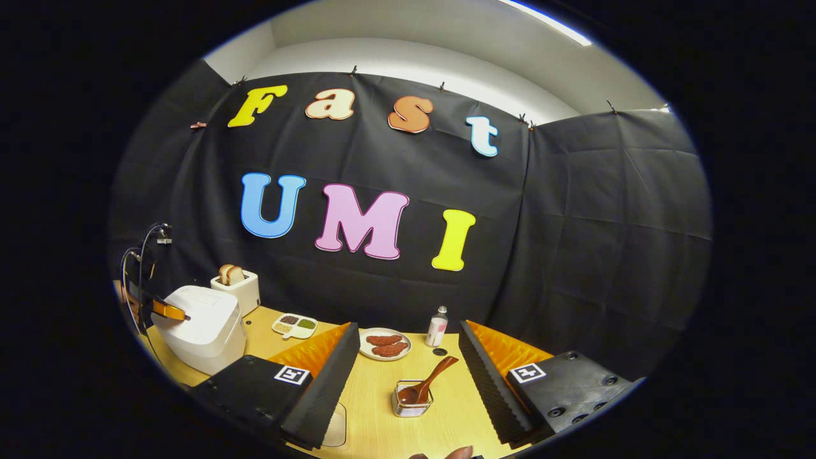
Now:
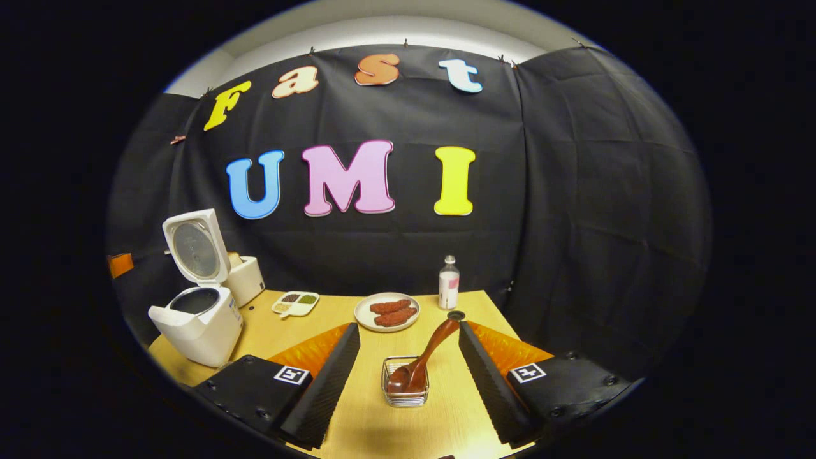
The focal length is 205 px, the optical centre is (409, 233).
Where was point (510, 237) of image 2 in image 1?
[489, 291]
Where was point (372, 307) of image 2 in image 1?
[369, 339]
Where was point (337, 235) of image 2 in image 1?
[341, 270]
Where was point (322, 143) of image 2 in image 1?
[345, 181]
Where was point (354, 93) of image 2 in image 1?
[384, 135]
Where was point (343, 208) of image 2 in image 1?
[352, 248]
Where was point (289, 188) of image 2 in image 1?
[303, 216]
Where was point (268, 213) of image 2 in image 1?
[277, 236]
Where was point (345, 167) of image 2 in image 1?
[362, 211]
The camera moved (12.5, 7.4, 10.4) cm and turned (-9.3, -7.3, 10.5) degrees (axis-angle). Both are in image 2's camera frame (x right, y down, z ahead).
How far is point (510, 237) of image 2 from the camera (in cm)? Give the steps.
Same point in image 1: (489, 291)
Lens distortion: too large to triangulate
Depth ≈ 84.3 cm
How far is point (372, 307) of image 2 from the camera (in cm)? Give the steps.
Same point in image 1: (369, 339)
Lens distortion: too large to triangulate
Depth ≈ 59.7 cm
